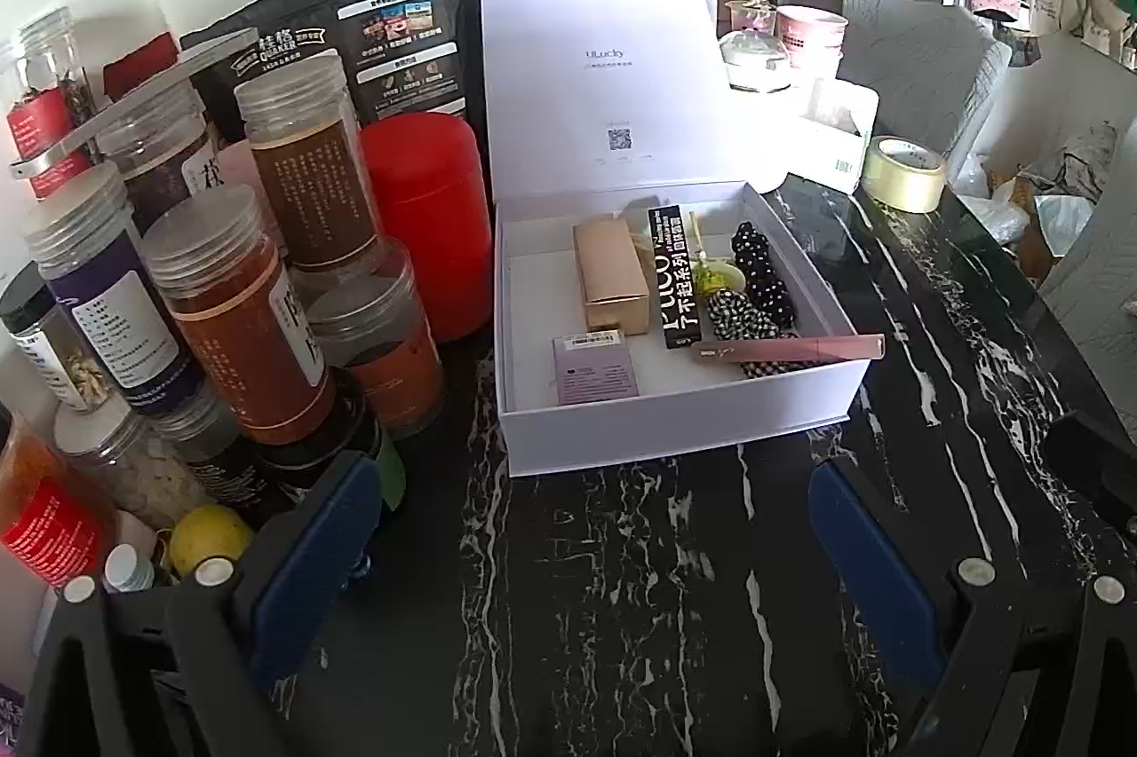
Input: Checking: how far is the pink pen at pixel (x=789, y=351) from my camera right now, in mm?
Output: 322 millimeters.
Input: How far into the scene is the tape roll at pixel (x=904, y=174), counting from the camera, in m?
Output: 0.510 meters.
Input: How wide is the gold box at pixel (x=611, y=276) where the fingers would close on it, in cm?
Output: 4.6 centimeters.
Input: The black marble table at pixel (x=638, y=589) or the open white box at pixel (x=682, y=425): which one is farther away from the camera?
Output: The open white box.
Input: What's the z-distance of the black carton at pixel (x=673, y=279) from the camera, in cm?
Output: 39.2 centimeters.
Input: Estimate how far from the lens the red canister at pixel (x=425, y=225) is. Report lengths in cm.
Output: 33.4 centimeters.
